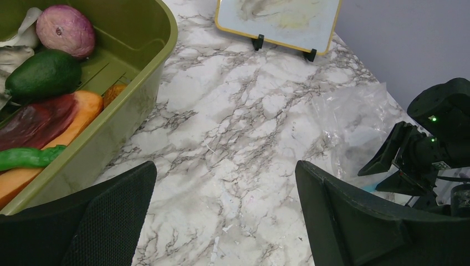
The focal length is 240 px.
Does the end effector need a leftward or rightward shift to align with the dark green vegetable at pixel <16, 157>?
left
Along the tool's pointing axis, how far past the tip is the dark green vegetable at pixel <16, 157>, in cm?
6.7
